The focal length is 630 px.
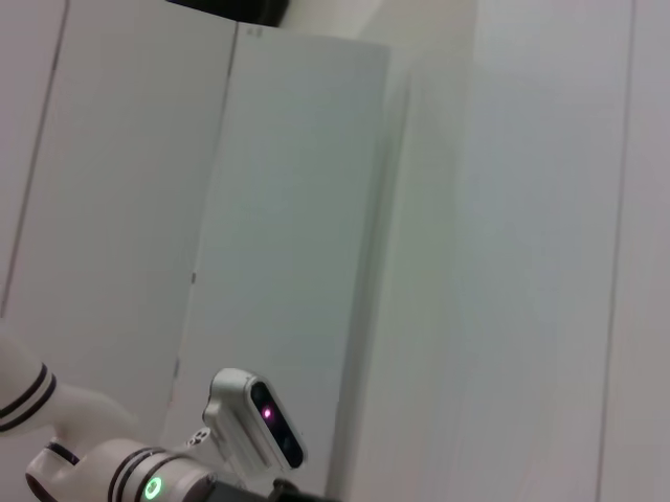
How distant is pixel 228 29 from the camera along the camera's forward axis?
1.503 meters

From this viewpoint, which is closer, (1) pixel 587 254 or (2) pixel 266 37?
(1) pixel 587 254

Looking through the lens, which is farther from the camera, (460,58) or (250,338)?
(250,338)

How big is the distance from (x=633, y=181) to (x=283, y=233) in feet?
3.162

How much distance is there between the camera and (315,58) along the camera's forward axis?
1.469 meters

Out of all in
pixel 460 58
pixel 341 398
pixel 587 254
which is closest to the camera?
pixel 587 254

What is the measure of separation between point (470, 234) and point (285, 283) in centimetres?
66.7

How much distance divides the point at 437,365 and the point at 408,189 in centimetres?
35.6

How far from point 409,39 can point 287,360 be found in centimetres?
74.0

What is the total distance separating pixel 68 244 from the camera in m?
1.483

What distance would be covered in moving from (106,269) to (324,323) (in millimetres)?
524

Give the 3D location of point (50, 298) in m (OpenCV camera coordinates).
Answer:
(-0.670, 0.105, 1.471)

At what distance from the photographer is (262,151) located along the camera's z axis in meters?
1.475

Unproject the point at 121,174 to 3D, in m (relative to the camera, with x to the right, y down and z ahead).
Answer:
(-0.518, -0.186, 1.500)

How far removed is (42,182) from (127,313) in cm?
36.4

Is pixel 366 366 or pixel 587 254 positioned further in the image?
pixel 366 366

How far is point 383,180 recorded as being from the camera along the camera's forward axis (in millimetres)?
1336

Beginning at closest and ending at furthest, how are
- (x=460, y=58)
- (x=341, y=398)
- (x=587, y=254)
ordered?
(x=587, y=254) → (x=460, y=58) → (x=341, y=398)

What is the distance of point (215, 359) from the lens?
1450mm

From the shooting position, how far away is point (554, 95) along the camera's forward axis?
2.357 ft

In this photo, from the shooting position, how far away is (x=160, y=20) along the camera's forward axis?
4.970 feet

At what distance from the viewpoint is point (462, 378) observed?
0.835 m

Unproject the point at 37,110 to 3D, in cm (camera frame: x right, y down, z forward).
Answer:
(-71.6, -33.5, 150.3)
